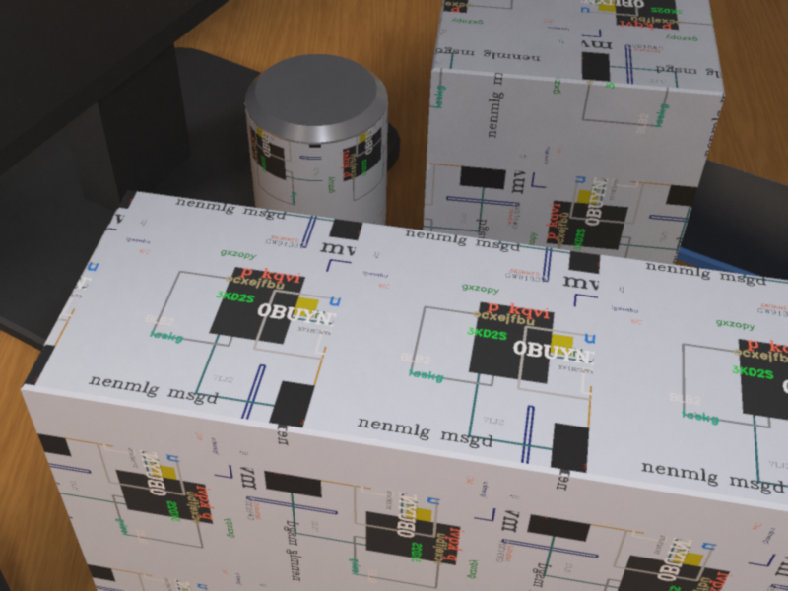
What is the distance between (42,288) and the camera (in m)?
0.488

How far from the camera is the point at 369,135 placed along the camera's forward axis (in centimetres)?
38.4

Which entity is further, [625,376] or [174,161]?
[174,161]

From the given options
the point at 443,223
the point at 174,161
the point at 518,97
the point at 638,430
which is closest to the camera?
the point at 638,430

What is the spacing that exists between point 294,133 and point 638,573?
8.52 inches

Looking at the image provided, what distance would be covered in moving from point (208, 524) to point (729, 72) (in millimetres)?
507

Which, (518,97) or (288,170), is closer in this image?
(518,97)

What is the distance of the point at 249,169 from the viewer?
0.549 meters

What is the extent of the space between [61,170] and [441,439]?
404 mm

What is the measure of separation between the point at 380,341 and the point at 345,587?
62 mm

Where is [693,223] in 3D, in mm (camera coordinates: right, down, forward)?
(150, -36, 530)

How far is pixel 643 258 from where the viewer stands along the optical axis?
37.6cm

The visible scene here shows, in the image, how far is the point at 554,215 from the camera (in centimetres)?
36.6

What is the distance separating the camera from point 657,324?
0.713 feet

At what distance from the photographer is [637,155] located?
34.3cm

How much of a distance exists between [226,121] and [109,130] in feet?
0.322

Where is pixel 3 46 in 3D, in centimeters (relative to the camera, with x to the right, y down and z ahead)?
(-14.7, -9.4, 39.8)

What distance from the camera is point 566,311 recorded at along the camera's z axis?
0.719 feet

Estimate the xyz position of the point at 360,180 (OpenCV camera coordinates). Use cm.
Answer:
(-1.3, -4.3, 39.5)

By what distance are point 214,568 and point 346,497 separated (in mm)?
50

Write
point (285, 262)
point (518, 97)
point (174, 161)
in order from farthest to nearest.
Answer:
point (174, 161) → point (518, 97) → point (285, 262)

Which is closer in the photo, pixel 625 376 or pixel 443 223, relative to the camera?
pixel 625 376

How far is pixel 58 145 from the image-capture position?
1.837 feet
